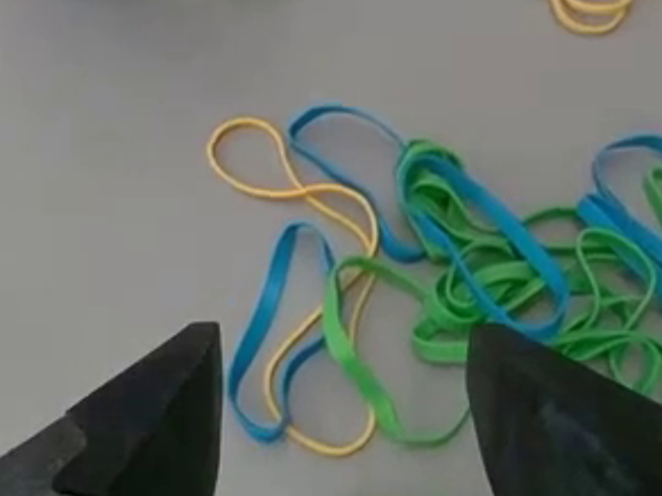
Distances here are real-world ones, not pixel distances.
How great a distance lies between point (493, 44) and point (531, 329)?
132mm

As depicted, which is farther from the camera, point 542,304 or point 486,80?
point 486,80

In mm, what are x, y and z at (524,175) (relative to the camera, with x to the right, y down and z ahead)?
(71, -27, 277)

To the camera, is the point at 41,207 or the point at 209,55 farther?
the point at 209,55

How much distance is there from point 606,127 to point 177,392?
24.9 centimetres

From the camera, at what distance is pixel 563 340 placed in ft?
0.765

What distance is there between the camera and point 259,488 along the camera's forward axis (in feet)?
0.722

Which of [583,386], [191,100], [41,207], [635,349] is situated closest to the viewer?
[583,386]

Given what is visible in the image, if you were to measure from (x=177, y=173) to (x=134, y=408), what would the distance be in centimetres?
20.6

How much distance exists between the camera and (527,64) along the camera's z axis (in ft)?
0.993

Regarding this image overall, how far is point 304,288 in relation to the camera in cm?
25.2

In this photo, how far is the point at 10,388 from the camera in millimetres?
232

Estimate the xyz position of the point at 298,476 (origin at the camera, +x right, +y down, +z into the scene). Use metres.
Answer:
(-0.010, 0.069, 0.222)

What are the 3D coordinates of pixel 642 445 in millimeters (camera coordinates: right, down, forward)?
(29, 18, 70)

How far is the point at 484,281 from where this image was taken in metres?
0.245

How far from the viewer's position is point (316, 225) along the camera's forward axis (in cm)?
26.4

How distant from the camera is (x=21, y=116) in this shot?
28.4cm

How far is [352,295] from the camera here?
252 millimetres

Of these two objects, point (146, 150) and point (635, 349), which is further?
point (146, 150)

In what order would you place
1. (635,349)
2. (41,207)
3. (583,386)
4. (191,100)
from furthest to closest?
(191,100) > (41,207) > (635,349) > (583,386)

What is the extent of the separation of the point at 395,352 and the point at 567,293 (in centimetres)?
5.8

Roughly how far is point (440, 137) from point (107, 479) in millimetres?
239

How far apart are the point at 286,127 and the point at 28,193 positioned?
0.101m
